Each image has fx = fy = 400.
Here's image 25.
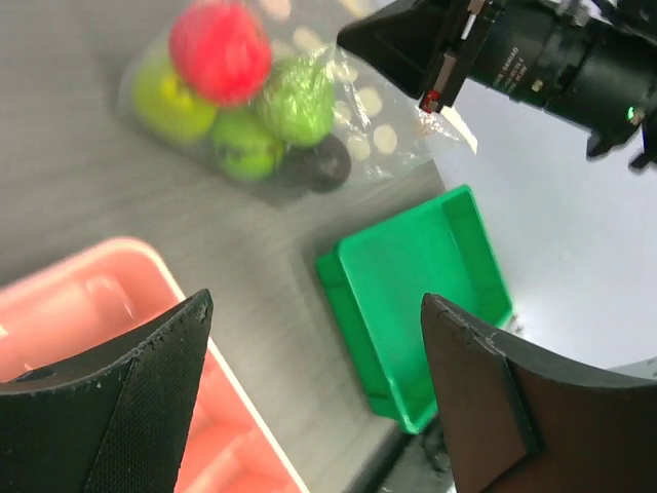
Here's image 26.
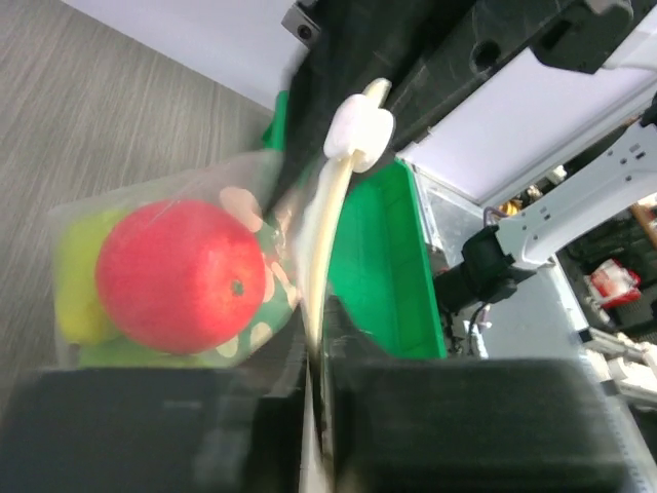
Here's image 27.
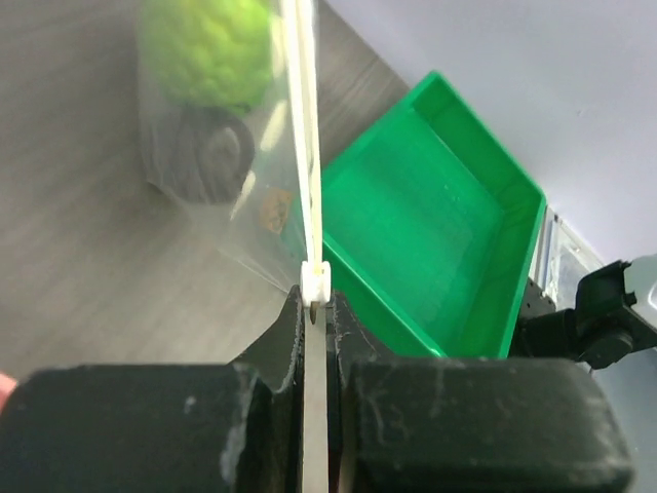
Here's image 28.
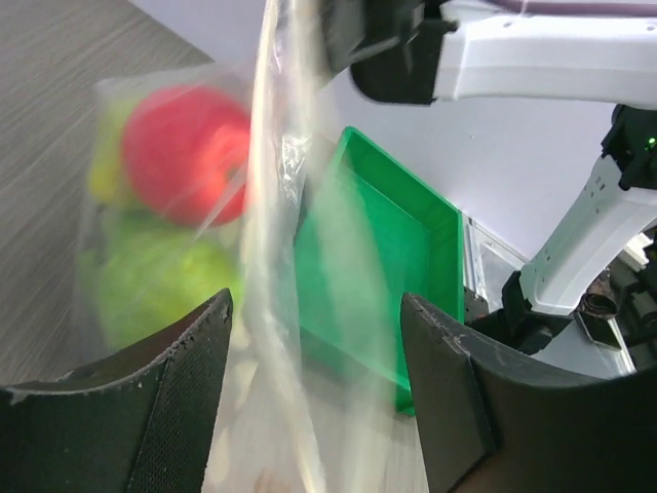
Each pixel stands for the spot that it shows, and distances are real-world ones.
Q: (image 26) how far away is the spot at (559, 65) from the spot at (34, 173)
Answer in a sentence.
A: From the spot at (34, 173) to the spot at (559, 65) it is 40.9 centimetres.
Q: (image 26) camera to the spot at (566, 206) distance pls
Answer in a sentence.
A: Looking through the camera, the spot at (566, 206) is about 44.3 centimetres away.
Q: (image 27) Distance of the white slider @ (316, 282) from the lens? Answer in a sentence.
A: The distance from the camera to the white slider @ (316, 282) comes out to 13.4 centimetres.
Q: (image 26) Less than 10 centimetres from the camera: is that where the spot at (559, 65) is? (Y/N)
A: N.
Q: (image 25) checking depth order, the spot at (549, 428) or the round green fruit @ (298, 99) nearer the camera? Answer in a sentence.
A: Of the round green fruit @ (298, 99) and the spot at (549, 428), the one nearer the lens is the spot at (549, 428).
